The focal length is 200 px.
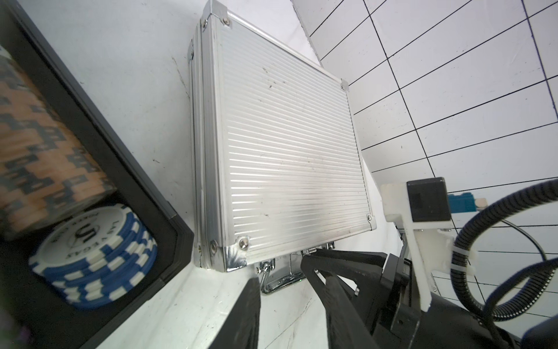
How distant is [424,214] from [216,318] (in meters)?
0.189

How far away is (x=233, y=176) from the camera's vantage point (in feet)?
0.456

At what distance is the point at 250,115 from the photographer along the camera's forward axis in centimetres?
16.2

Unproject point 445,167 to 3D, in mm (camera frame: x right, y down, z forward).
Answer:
(320, -14, 393)

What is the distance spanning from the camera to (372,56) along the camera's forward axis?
390mm

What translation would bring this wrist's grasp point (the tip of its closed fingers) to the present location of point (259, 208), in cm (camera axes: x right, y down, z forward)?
(-2.0, -2.6, 5.2)

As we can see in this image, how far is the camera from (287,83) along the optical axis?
0.667ft

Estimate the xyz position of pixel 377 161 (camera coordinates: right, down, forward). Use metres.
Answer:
(0.216, -0.029, 0.468)

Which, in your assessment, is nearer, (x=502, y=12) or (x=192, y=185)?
(x=192, y=185)

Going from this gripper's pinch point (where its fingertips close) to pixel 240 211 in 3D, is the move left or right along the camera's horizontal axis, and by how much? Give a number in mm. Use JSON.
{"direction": "left", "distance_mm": 32}

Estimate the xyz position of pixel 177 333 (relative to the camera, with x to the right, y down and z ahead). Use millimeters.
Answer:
(-83, 113, 148)

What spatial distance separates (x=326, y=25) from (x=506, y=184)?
1.462ft

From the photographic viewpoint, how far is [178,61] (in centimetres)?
19.7

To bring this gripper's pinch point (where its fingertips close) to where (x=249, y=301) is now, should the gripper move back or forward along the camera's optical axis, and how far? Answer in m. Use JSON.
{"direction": "back", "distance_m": 0.020}

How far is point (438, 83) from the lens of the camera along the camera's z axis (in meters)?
0.349

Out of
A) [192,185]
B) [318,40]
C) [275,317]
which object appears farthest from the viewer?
[318,40]

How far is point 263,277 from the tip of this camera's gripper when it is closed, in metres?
0.122

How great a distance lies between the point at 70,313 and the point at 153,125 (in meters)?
0.129

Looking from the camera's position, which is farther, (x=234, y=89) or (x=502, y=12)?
(x=502, y=12)

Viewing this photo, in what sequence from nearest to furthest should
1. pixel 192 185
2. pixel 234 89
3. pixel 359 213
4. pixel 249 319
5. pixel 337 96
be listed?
1. pixel 249 319
2. pixel 234 89
3. pixel 192 185
4. pixel 359 213
5. pixel 337 96

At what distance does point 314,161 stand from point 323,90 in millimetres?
100

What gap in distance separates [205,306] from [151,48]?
223 millimetres

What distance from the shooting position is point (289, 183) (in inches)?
6.89

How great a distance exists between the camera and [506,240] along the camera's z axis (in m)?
0.383

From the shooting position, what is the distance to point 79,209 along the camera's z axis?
0.305 feet

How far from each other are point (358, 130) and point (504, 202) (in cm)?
35.6
